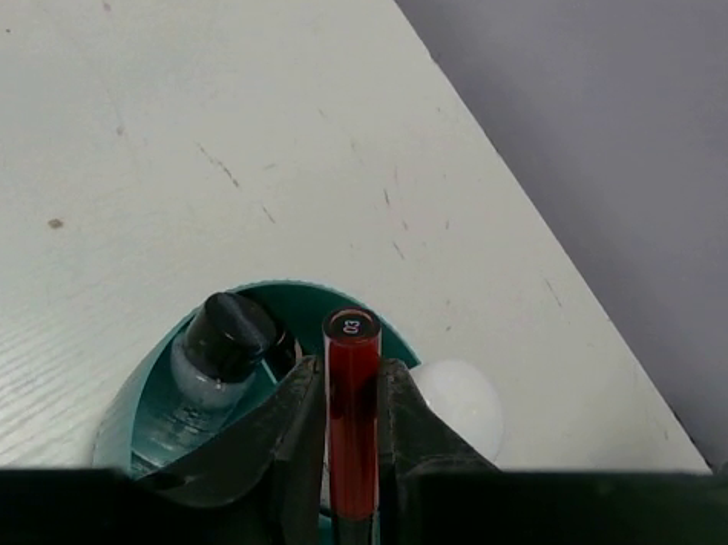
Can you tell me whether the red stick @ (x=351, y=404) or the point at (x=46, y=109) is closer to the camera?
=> red stick @ (x=351, y=404)
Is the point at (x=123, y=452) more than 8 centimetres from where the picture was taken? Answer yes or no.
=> Yes.
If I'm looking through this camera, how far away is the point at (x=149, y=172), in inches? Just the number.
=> 14.2
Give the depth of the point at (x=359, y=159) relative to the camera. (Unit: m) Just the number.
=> 0.465
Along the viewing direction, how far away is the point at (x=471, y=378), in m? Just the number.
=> 0.180
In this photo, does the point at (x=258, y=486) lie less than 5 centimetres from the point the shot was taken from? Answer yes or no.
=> No.
